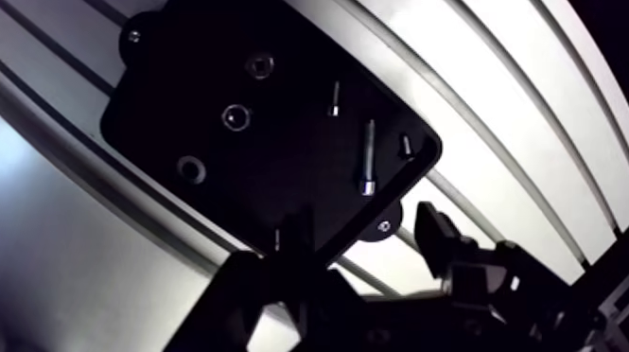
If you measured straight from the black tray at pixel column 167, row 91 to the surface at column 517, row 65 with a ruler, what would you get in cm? Around 24.7cm.
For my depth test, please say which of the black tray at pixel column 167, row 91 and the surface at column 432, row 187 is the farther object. The surface at column 432, row 187.
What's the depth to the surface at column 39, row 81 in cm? Around 22.7cm.
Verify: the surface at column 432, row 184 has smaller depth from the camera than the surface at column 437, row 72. No.
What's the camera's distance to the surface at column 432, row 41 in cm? Around 21.8cm.
